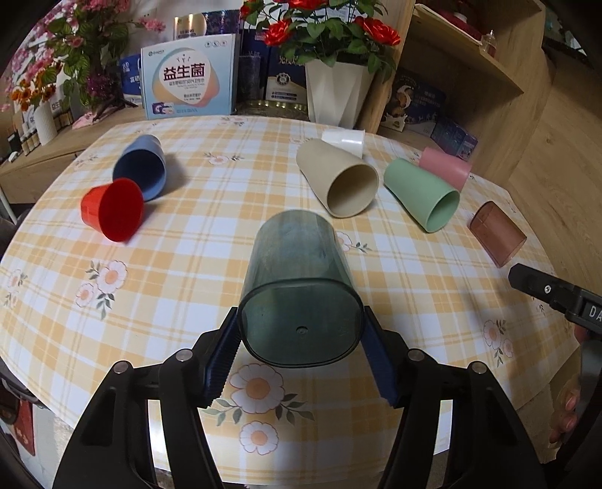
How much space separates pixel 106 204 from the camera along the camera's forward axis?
16.4cm

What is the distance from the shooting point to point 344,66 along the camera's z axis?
363 mm

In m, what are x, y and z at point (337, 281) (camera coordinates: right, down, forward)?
(0.017, 0.014, 0.101)

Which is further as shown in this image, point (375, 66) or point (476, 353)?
point (375, 66)

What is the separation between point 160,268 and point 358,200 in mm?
236

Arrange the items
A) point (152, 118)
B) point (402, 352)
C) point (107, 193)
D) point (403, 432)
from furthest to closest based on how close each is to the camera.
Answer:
point (152, 118), point (107, 193), point (402, 352), point (403, 432)

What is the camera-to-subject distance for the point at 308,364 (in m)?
0.111

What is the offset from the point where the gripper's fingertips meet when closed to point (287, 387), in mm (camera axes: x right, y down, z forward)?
(-8, 65, 16)

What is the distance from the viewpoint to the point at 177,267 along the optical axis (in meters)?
0.195

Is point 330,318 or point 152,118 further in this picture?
point 152,118

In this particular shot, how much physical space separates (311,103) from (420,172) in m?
0.357

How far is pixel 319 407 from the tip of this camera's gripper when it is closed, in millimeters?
81

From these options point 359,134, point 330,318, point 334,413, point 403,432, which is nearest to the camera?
point 403,432

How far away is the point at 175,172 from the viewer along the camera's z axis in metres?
0.287

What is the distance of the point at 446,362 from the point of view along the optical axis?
0.556 ft

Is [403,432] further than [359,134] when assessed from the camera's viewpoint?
No

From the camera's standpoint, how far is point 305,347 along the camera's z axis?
108 mm

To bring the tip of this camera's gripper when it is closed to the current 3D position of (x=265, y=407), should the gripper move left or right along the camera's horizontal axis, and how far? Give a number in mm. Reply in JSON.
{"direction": "left", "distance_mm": 24}

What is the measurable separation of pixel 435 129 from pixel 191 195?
878 millimetres

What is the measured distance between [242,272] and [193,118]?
0.444m

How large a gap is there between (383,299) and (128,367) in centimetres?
20.6

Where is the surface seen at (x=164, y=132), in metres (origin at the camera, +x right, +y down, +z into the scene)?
(-0.280, -0.245, 0.377)

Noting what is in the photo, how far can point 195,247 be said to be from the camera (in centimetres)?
21.2

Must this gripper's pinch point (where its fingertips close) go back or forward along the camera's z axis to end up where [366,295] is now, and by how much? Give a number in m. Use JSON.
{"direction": "forward", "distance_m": 0.078}

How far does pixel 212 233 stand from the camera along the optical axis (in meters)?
0.227

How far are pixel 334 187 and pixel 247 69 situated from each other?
0.546m

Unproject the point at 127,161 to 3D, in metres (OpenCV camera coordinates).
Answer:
(-0.215, -0.110, 0.215)
